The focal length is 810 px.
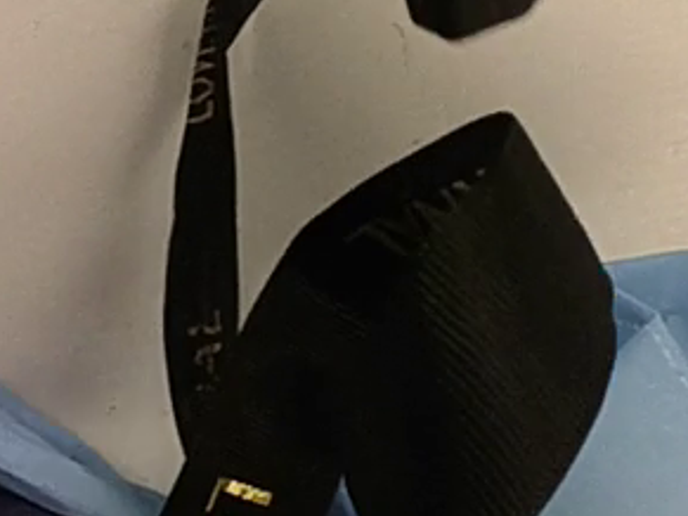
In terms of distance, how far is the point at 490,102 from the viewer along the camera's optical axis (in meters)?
0.209

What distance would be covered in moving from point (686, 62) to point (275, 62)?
12.0cm

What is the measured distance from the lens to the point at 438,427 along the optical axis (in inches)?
3.17

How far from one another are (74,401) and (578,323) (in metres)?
0.189

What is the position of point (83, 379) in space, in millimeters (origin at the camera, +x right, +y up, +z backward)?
(-79, -38, -236)

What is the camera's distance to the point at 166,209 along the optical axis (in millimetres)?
240

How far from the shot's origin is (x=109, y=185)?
0.251m

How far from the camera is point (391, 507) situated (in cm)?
8.2

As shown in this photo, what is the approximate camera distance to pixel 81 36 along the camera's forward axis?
0.276 metres

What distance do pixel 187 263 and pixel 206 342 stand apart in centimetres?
2.2

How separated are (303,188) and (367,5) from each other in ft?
0.194

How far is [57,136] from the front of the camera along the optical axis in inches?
10.51

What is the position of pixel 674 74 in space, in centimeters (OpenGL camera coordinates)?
(8.5, 4.6, -19.2)

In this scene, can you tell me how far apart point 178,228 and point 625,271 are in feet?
0.330

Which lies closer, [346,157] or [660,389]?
[660,389]

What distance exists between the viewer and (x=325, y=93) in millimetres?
229

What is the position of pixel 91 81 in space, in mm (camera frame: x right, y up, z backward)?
(-89, 60, -268)

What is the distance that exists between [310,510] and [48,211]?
0.177 m

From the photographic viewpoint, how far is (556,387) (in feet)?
0.269

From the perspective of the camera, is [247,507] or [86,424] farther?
[86,424]

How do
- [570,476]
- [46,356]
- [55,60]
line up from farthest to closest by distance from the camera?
[55,60] > [46,356] > [570,476]

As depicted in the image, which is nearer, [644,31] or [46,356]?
[644,31]

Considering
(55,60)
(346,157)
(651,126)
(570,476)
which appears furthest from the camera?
(55,60)
